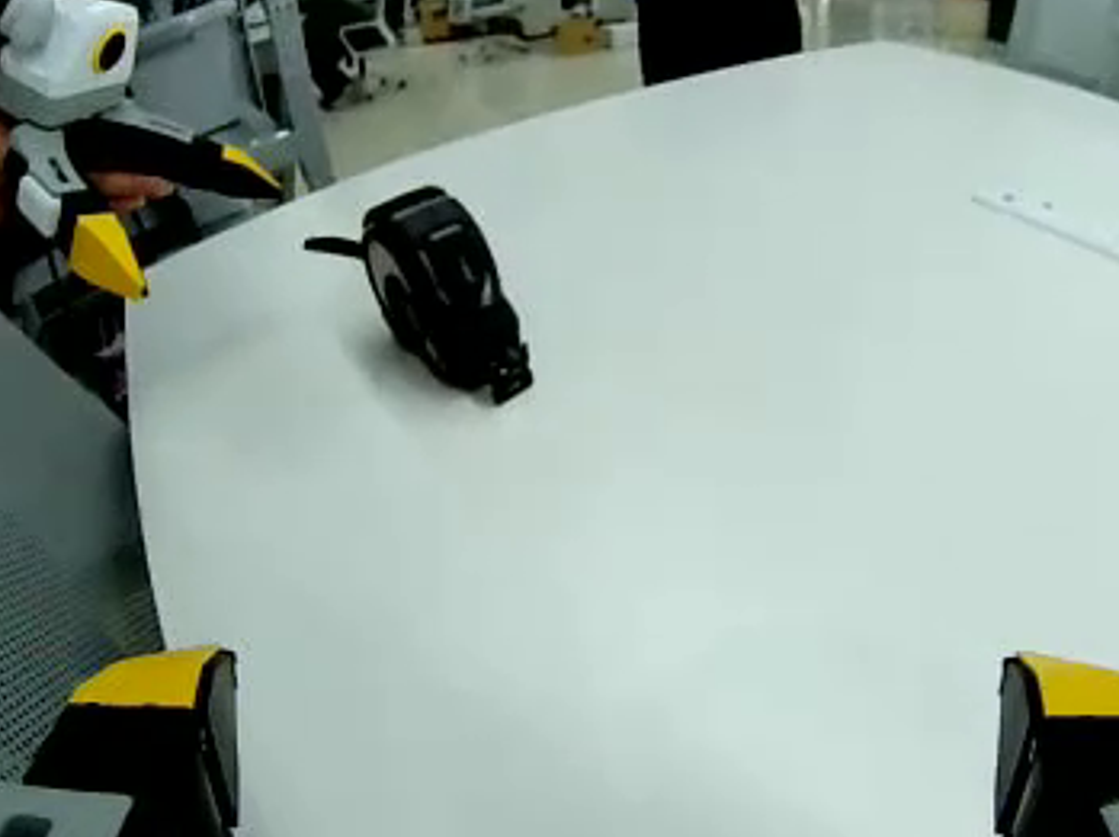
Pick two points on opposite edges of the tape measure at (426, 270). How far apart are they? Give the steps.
True size ≈ 11.8 cm
Endpoints: (369, 211), (530, 378)
Size in pixels = √((530 − 369)² + (378 − 211)²) = 232 px
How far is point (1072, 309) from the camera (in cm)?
32.3
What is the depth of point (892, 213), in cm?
44.4
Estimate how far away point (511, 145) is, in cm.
67.2
